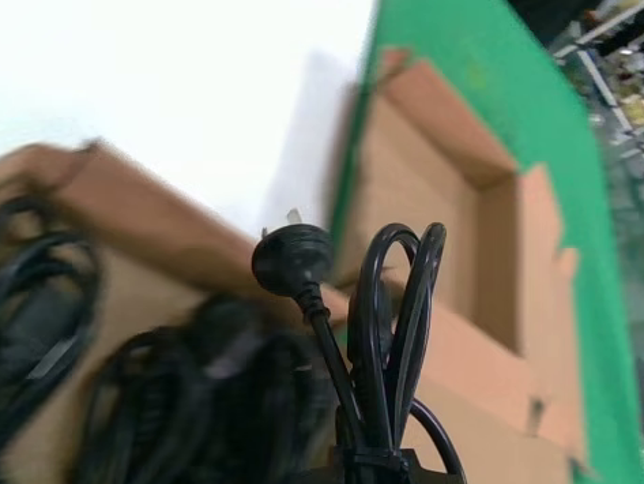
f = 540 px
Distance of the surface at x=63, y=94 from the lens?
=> 30.3 cm or so.
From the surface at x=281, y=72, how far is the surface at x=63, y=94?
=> Estimated: 18.7 cm.
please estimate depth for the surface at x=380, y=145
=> Estimated at 49.5 cm.
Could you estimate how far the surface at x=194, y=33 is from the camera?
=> Maybe 39.2 cm.
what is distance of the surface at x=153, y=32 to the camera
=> It's roughly 36.6 cm from the lens.
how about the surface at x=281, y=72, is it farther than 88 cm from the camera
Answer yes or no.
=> No.
